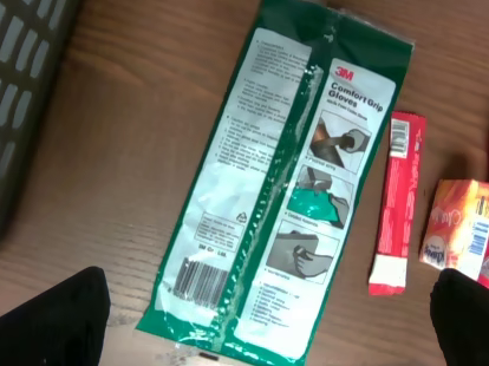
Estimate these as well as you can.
- Is the fingertip distance to the barcode at pixel <200, 282> shorter than 0.1 meters? Format: JSON
- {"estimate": false}
- Looking down the gripper's axis, how far ahead of the tips is the green packet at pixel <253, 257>? Measure in m. Format: JSON
- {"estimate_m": 0.167}
- What's the sideways correction so the jaws line up with the green packet? Measure in m. Format: JSON Use signs: + is right.
- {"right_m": -0.011}
